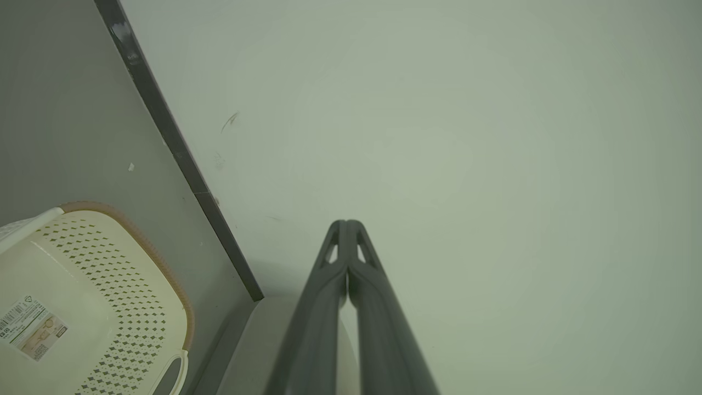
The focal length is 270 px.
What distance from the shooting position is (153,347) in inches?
18.03

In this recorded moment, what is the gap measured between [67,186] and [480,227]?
837 millimetres

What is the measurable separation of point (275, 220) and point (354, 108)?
38.4cm

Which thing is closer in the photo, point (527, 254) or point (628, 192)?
point (628, 192)

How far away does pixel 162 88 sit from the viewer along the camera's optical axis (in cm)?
57.4

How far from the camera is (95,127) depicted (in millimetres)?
480

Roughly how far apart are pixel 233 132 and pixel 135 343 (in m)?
0.467

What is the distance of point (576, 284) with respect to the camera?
0.713 m

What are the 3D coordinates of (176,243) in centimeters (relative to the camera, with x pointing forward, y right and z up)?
(66.1, -44.0, -8.4)

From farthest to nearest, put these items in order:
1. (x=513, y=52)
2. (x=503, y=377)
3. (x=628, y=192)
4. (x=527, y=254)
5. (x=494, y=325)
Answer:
(x=503, y=377) → (x=494, y=325) → (x=527, y=254) → (x=628, y=192) → (x=513, y=52)

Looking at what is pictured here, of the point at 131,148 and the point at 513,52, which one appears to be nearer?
the point at 513,52

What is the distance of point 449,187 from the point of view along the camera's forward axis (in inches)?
24.11

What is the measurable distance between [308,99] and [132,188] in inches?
16.50

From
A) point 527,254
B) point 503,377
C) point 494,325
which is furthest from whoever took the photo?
point 503,377

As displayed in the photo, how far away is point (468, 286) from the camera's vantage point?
77.5cm

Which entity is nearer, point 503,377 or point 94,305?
point 94,305

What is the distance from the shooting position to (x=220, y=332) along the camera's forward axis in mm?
791

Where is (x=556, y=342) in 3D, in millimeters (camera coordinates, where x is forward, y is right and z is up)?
(871, 692, -447)

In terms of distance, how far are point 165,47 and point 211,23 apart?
0.394 feet

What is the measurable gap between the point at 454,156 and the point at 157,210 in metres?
0.684

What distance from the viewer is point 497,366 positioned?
1.007m

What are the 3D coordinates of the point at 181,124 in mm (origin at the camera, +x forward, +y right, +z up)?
(620, -403, 204)

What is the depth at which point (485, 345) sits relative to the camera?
935 millimetres
